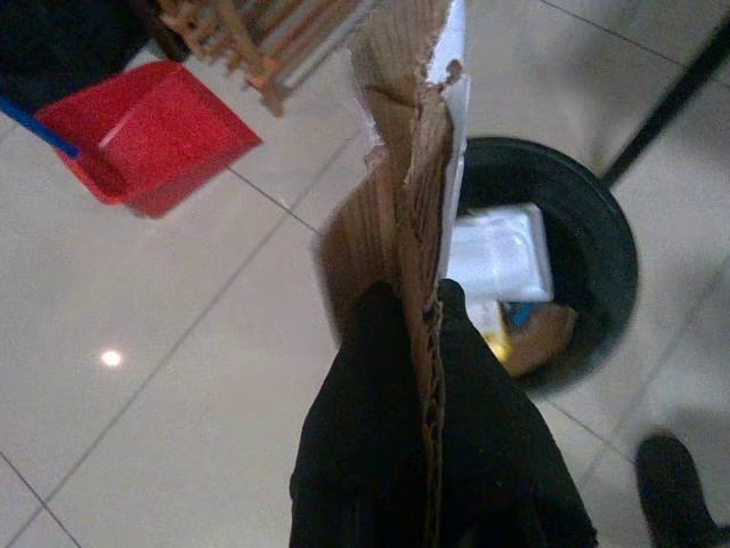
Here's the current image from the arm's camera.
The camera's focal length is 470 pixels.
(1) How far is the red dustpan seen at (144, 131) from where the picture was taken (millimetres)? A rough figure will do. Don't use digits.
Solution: Eight hundred millimetres.
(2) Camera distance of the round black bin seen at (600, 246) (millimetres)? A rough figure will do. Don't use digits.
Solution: Four hundred forty-four millimetres.
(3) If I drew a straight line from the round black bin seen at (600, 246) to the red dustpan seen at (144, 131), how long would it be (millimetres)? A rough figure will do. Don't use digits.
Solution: Seven hundred forty-two millimetres.
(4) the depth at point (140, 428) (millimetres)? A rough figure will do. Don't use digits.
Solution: Six hundred eighty-four millimetres.
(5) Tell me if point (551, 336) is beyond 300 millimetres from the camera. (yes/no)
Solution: Yes.
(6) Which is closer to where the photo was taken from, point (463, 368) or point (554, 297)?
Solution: Point (463, 368).
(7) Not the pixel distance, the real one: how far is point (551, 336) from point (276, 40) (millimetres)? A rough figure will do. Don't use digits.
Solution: Six hundred sixty-one millimetres.
